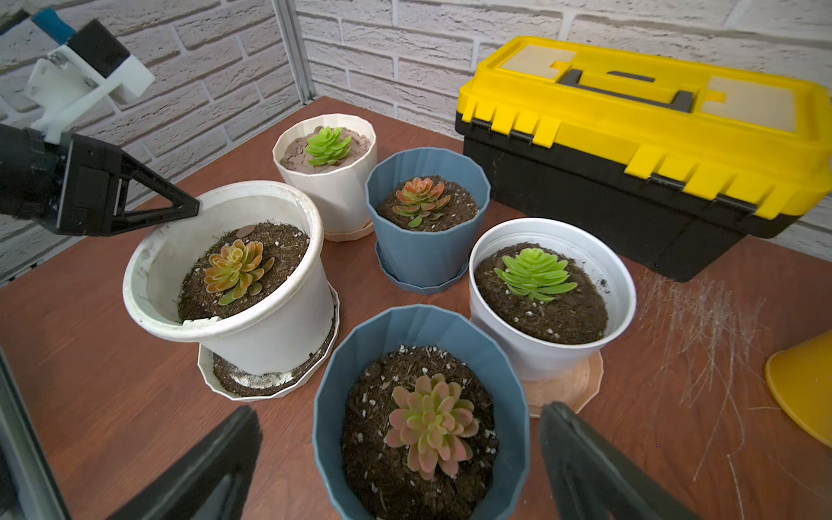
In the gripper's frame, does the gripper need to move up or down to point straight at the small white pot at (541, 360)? down
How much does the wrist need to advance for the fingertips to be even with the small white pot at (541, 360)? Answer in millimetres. about 110 mm
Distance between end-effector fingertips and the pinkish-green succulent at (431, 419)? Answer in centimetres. about 12.3 cm
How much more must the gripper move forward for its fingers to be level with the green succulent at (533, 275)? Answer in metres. about 0.168 m
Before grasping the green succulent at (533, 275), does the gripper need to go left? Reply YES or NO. NO
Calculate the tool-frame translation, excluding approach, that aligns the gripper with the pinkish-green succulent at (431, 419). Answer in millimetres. right: 20 mm, then down: 98 mm
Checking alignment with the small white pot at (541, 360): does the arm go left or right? right
